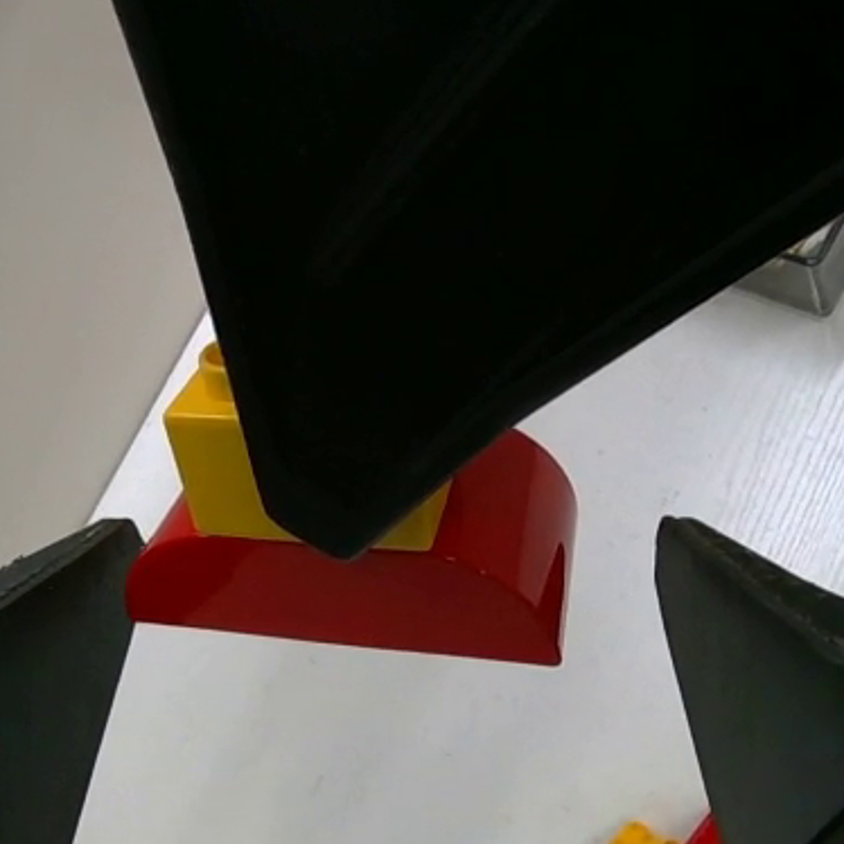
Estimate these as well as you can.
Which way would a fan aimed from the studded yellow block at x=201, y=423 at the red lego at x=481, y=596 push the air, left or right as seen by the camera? right
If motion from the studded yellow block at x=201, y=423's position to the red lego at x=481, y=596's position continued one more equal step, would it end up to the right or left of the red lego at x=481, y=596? right
